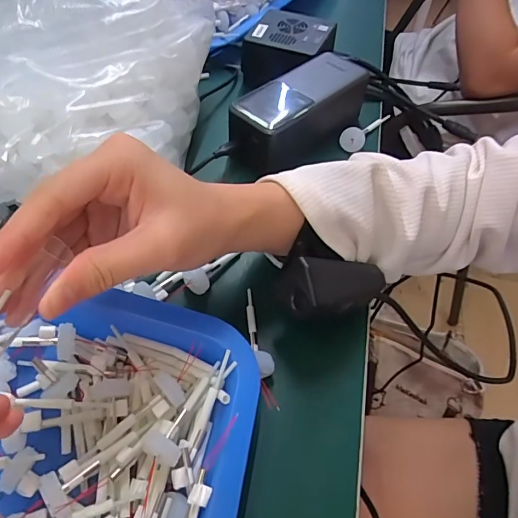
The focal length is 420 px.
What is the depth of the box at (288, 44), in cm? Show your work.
Endpoints: (241, 71), (336, 24)
Physical size ~ 11.0 cm
Size in pixels = sqrt((336 - 241)**2 + (71 - 24)**2) = 106 px
Distance from the camera = focal length * physical size / size in pixels = 420 * 11.0 / 106 = 43.6 cm
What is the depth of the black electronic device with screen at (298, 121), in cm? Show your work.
Endpoints: (231, 143), (368, 72)
Physical size ~ 13.6 cm
Size in pixels = sqrt((368 - 231)**2 + (143 - 72)**2) = 154 px
Distance from the camera = focal length * physical size / size in pixels = 420 * 13.6 / 154 = 37.1 cm
